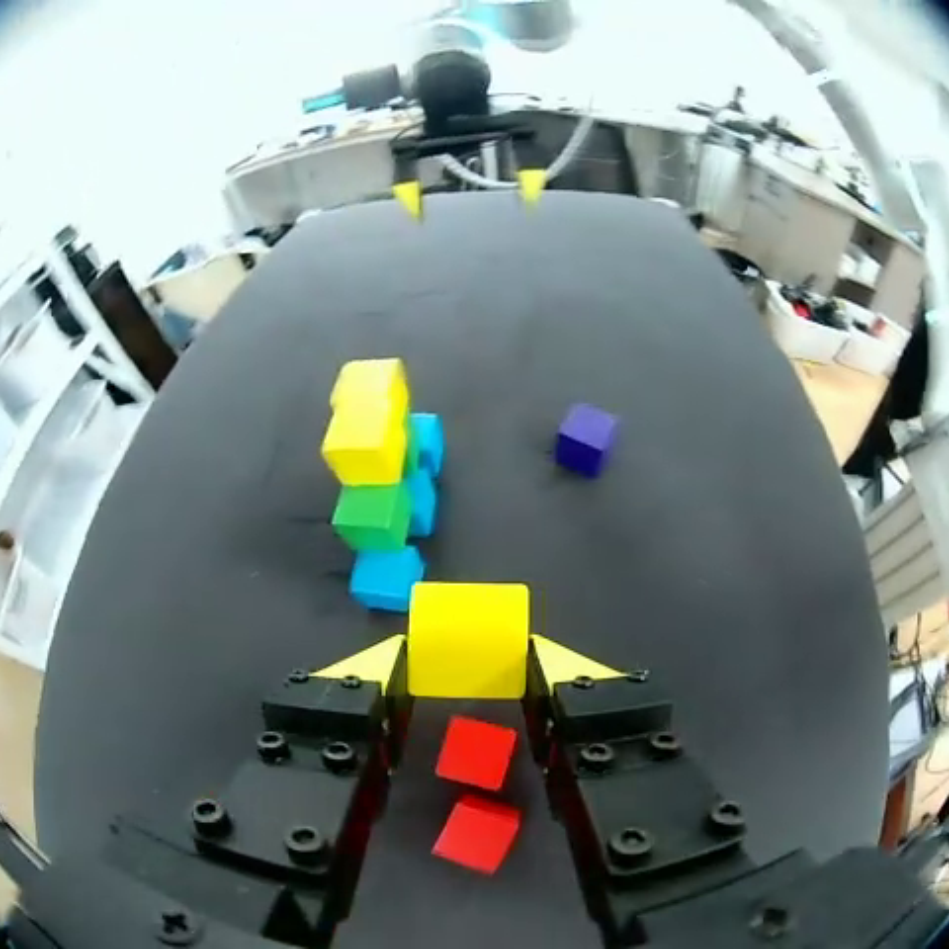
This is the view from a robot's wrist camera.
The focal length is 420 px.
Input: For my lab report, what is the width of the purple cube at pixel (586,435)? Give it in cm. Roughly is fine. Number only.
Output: 3
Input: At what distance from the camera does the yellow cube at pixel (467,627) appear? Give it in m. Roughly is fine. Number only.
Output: 0.11
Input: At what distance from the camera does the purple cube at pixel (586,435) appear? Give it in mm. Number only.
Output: 246
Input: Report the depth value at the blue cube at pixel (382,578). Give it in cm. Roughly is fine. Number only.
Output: 21
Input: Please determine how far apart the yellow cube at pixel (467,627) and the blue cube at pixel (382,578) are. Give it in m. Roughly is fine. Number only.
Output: 0.11
